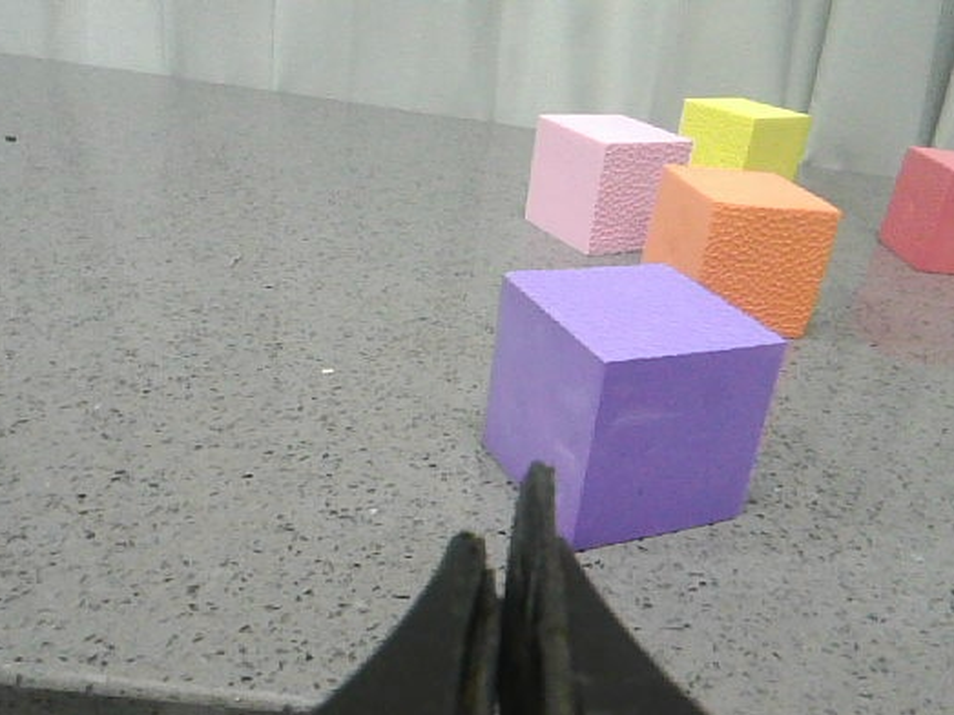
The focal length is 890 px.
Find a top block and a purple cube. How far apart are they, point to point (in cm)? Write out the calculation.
Top block: at (737, 132), depth ≈ 58.1 cm
Purple cube: at (635, 382), depth ≈ 22.6 cm
Difference across the image ≈ 20.2 cm
Depth difference = 58.1 - 22.6 = 35.5 cm
Total distance = sqrt(difference across the image^2 + depth difference^2) = sqrt(20.2^2 + 35.5^2) = 40.8 cm
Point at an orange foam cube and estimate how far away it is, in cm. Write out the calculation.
Position in the image: (745, 232)
Opposite edges: (659, 194), (823, 276)
Span in pixels = sqrt((823 - 659)^2 + (276 - 194)^2) = 183 px
Physical span ≈ 8.2 cm
Depth = focal length * physical span / span in pixels = 890 * 8.2 / 183 = 39.9 cm
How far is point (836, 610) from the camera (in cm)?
23.8
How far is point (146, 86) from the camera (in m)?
0.70
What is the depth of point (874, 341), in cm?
41.7
